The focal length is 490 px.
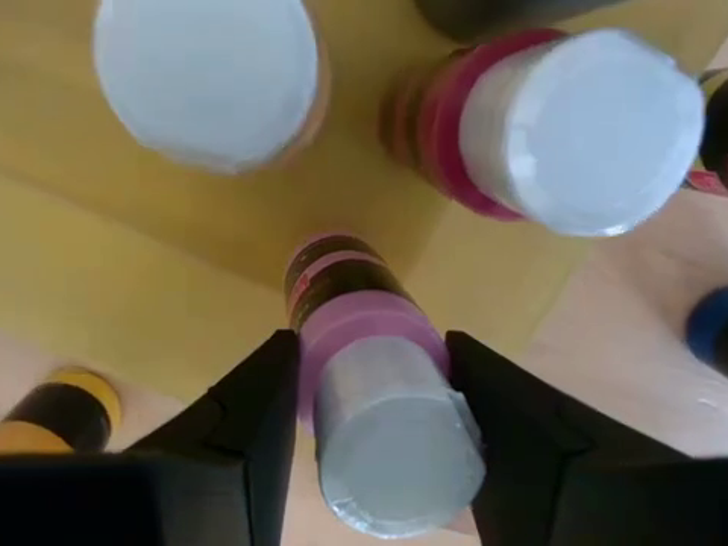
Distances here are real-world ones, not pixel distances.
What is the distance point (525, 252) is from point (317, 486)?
0.124 m

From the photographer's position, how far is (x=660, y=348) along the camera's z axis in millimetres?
198

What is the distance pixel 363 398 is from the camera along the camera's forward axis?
0.075 metres

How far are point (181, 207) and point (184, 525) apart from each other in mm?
135

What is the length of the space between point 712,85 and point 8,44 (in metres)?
0.198

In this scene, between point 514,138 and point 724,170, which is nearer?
point 514,138

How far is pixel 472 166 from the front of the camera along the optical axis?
0.265 ft

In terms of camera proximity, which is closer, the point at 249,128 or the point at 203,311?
the point at 249,128

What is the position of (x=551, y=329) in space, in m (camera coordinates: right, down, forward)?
(0.070, 0.021, 0.190)

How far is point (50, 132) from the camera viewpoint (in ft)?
0.489

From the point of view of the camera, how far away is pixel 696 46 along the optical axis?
0.163 meters

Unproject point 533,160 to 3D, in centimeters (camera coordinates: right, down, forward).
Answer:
(2.3, -1.5, 6.8)

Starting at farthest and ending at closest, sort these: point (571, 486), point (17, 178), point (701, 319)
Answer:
point (701, 319), point (17, 178), point (571, 486)

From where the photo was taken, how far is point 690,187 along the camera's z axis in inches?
5.71

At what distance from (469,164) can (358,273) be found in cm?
4.1

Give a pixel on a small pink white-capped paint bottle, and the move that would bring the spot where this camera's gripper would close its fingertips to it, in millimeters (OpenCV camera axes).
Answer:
(384, 410), offset (0, 3, -36)

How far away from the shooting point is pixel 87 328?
171 millimetres

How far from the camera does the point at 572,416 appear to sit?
70 millimetres
